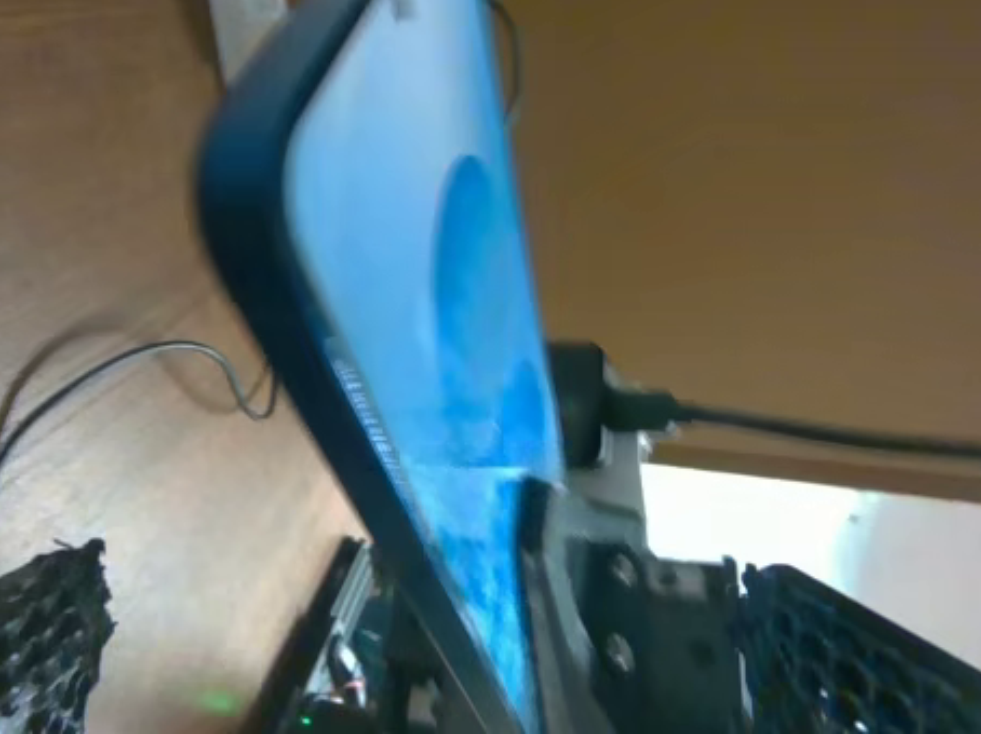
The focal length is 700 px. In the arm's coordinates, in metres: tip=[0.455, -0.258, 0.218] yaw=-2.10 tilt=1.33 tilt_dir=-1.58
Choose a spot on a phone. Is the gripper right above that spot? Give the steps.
Phone: at (359, 206)
Spot straight below the gripper: (429, 594)
Error right in the picture ≈ -0.035 m
Error up in the picture ≈ 0.044 m
Picture right, in the arm's axes = (cos(yaw), sin(yaw)) = (cos(-2.10), sin(-2.10)) = (-0.505, -0.863)
Picture up, in the arm's axes = (-sin(yaw), cos(yaw)) = (0.863, -0.505)
Move = error right * picture right + error up * picture up = -0.035 * (-0.505, -0.863) + 0.044 * (0.863, -0.505) = (0.056, 0.008) m
New position = tip + move = (0.455, -0.258) + (0.056, 0.008) = (0.511, -0.250) m
Distance to move = sqrt(0.056^2 + 0.008^2) = 0.057 m
Lined up (within 0.02 m)? 0.057 >= 0.02, so no
